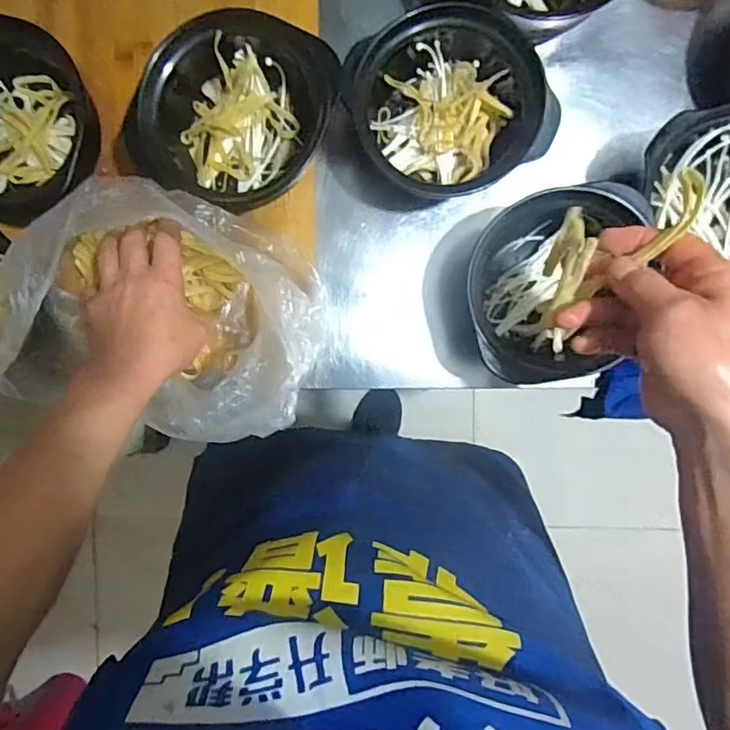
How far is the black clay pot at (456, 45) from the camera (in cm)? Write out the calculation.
Endpoints: (358, 142), (539, 55)
True size ≈ 19.5 cm
Apparent size = √((539 − 358)² + (142 − 55)²) = 201 px
Focal length ≈ 550 px
Depth = focal length × true size ÷ apparent size = 550 × 19.5 ÷ 201 = 53.4 cm
